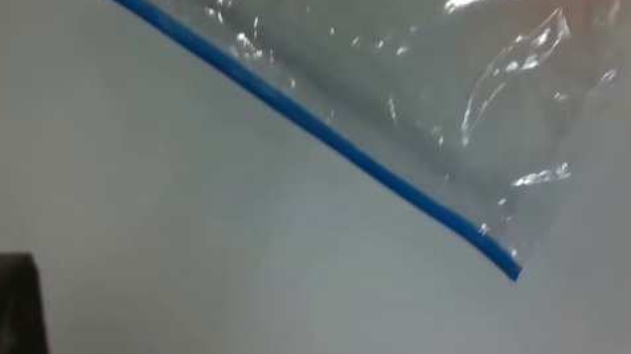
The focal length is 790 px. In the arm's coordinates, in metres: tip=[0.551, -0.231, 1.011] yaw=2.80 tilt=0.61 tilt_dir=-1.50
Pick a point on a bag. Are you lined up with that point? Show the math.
Bag: pixel (341, 35)
Where the gripper would land if lowered straight down: (487, 254)
Error right in the picture ≈ -0.070 m
Error up in the picture ≈ 0.112 m
Picture right, in the arm's axes = (cos(yaw), sin(yaw)) = (cos(2.80), sin(2.80)) = (-0.942, 0.335)
Picture up, in the arm's axes = (-sin(yaw), cos(yaw)) = (-0.335, -0.942)
Move = error right × picture right + error up × picture up = -0.070 × (-0.942, 0.335) + 0.112 × (-0.335, -0.942) = (0.028, -0.129) m
Target = tip + move = (0.551, -0.231) + (0.028, -0.129) = (0.579, -0.360) m
Distance to move = √(0.028² + (-0.129)²) = 0.132 m
Lined up (within 0.02 m)? 0.132 ≥ 0.02, so no
